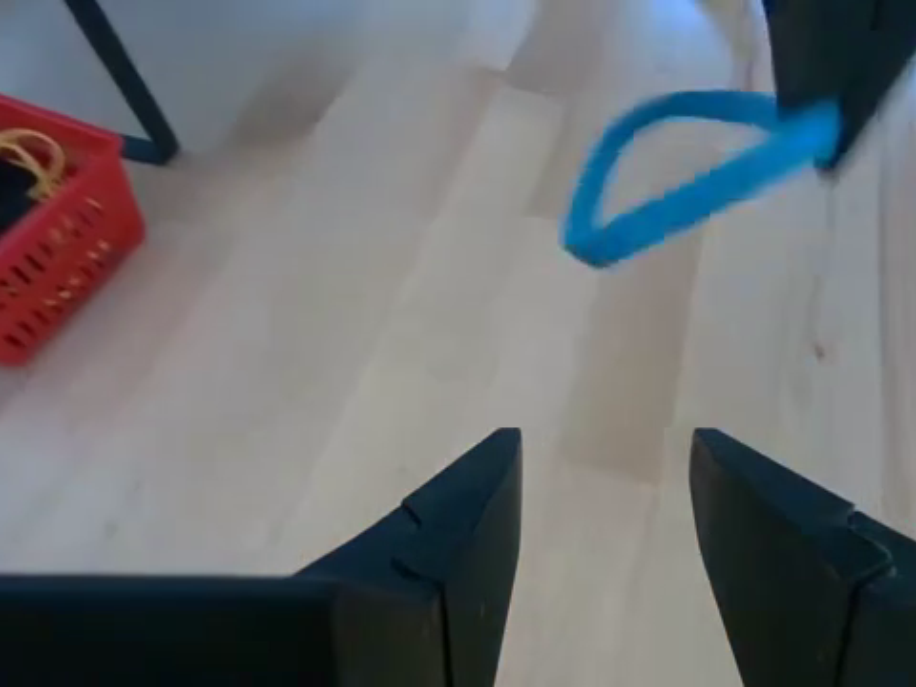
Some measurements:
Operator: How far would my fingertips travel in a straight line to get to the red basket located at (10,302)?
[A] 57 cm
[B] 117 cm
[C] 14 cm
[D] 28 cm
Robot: D
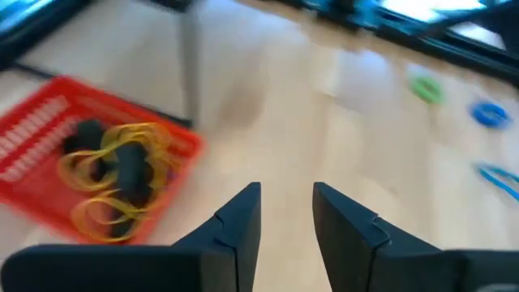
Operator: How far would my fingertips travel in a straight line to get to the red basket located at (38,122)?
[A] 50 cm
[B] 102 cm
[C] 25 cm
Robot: C
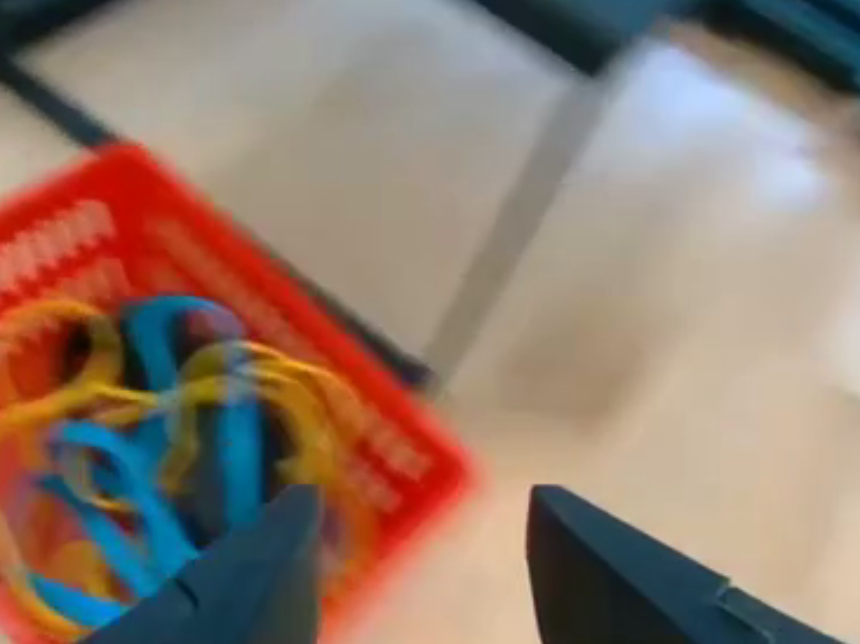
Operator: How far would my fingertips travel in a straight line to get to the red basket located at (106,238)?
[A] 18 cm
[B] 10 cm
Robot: A
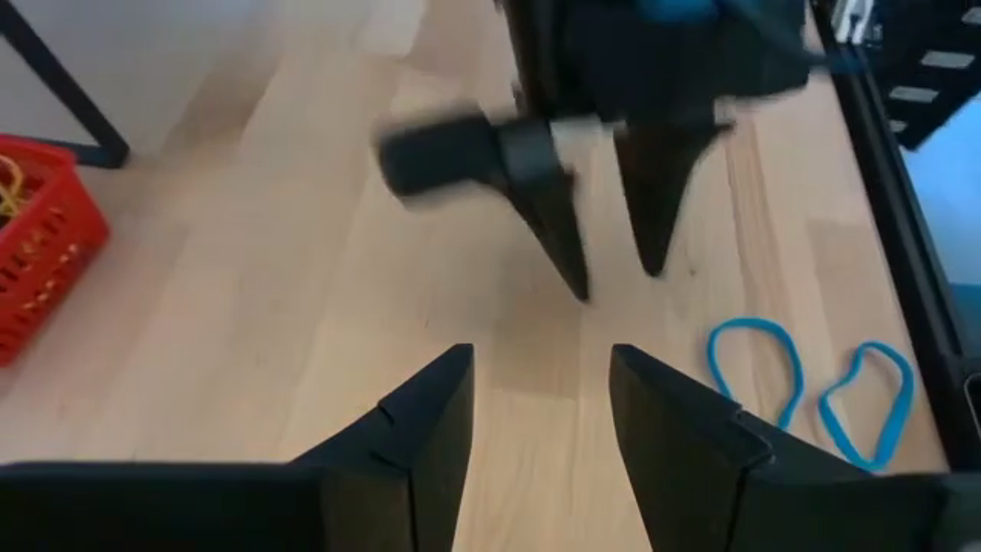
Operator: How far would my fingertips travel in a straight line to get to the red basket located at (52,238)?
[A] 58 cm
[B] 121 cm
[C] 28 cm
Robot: C
